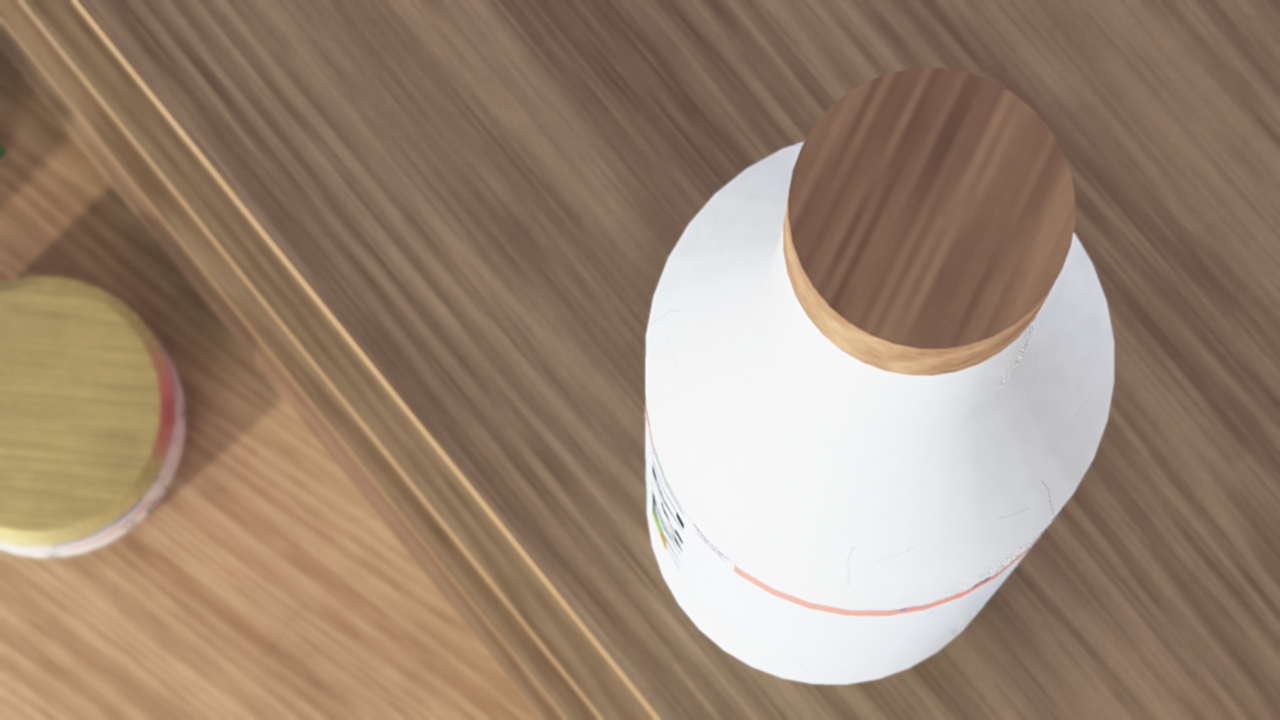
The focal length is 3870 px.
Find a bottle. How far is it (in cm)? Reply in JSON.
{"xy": [873, 379], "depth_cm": 42.7}
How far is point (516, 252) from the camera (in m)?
0.64
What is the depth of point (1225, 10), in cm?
64.5
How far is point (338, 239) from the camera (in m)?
0.64
